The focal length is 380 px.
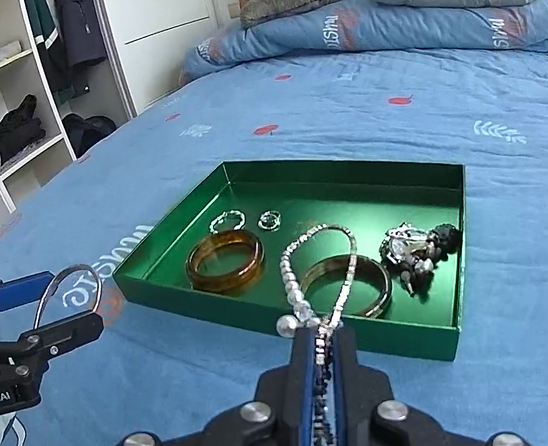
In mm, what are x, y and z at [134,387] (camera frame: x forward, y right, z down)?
(265, -114, 127)

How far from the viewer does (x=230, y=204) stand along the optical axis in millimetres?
455

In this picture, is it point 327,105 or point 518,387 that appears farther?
point 327,105

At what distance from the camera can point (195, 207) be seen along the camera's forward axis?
443 millimetres

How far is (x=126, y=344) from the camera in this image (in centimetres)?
30.5

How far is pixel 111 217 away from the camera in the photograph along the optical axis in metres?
0.531

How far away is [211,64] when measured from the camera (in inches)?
54.00

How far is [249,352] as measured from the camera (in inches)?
10.51

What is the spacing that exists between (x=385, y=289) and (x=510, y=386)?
118 millimetres

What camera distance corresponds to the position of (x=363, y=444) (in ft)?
0.202

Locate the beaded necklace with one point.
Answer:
[320, 254]

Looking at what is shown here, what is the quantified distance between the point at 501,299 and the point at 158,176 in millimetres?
535

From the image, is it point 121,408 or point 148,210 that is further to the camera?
point 148,210

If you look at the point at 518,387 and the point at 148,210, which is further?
the point at 148,210

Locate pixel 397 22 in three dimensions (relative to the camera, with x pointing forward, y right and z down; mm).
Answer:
(1026, 369, -641)

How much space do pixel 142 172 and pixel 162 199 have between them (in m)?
0.160

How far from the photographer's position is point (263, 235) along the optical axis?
386 millimetres

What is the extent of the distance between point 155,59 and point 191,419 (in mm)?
1700
